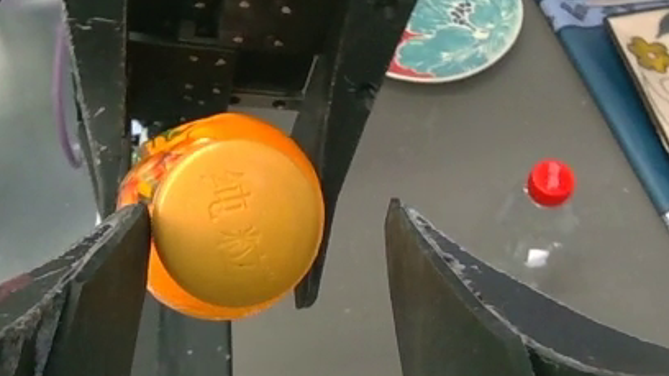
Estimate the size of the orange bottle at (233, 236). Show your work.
Physical size ≈ 4.9 cm
Endpoints: (193, 122), (260, 311)
Size in the image = √((260 − 193)² + (311 − 122)²) = 201 px
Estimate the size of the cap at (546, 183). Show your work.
Physical size ≈ 3.1 cm
Endpoints: (527, 183), (574, 183)
Size in the image = 574 − 527 = 47 px
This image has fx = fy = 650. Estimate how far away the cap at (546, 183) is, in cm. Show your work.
Depth = focal length × physical size / size in the image = 650 × 3.1 / 47 = 42.9 cm
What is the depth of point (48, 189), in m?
0.65
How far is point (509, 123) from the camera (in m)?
0.65
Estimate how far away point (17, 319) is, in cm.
8.2
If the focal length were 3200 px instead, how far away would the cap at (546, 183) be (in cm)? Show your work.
Depth = focal length × physical size / size in the image = 3200 × 3.1 / 47 = 211.1 cm
